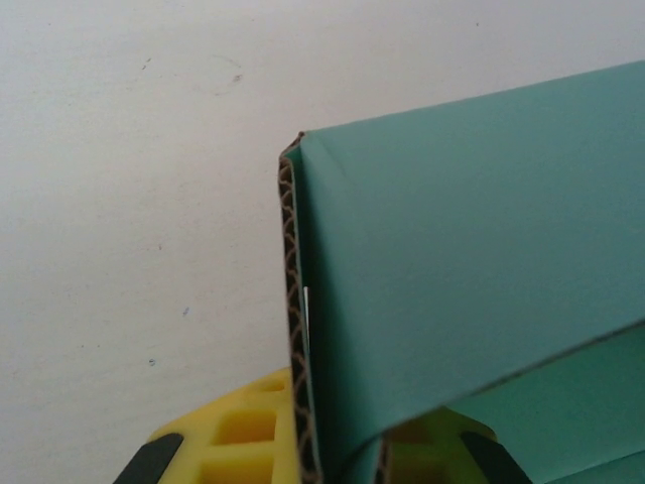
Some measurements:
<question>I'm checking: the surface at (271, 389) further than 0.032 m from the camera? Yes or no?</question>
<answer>yes</answer>
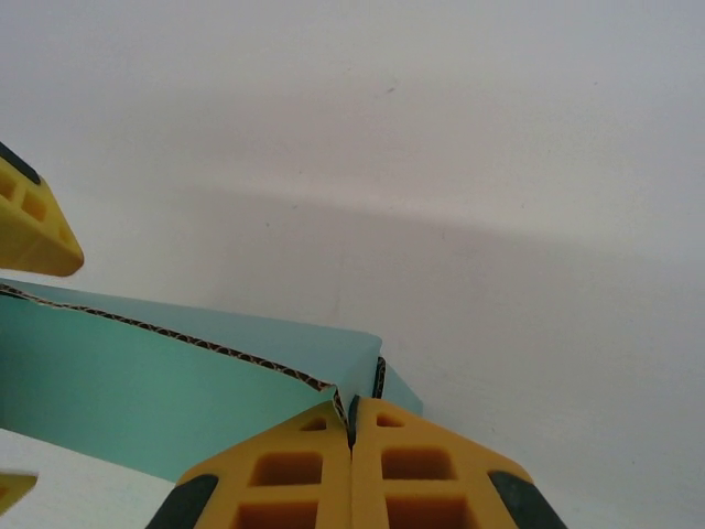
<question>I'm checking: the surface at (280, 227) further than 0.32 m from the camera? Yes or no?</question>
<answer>no</answer>
